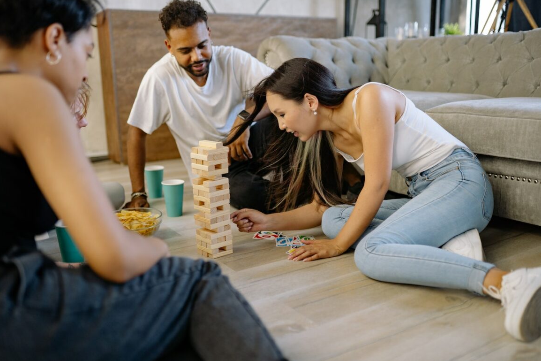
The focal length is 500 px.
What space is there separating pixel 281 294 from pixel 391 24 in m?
4.17

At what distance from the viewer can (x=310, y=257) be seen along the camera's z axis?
1.74 metres

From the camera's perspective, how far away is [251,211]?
1.97m

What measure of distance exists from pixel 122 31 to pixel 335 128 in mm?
2272

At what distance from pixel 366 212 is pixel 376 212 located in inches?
2.7

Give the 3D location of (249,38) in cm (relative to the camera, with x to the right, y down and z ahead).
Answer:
(-16, -112, 397)

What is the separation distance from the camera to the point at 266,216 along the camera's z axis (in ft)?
6.51

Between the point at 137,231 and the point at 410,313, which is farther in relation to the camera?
the point at 137,231

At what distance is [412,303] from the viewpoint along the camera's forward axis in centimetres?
142

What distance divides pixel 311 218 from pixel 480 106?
0.83 m

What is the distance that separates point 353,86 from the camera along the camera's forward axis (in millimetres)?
3270

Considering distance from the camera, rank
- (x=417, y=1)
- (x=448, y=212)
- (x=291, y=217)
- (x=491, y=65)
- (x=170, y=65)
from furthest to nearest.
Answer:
(x=417, y=1) > (x=491, y=65) > (x=170, y=65) > (x=291, y=217) > (x=448, y=212)

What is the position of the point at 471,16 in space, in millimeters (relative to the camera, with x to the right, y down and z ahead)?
(1983, -1615, 4957)

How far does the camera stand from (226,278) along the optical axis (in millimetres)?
1053

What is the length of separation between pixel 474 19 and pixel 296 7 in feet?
5.87

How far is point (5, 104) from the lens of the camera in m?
0.79

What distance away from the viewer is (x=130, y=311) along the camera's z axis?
0.93 meters

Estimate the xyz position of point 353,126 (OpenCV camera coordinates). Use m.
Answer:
(0.29, -0.19, 1.78)

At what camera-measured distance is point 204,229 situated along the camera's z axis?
6.08 ft

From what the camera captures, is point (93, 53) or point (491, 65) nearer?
point (491, 65)

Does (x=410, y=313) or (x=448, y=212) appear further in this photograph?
(x=448, y=212)

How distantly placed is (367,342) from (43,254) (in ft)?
2.50

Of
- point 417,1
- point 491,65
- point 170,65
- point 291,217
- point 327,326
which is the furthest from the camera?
point 417,1
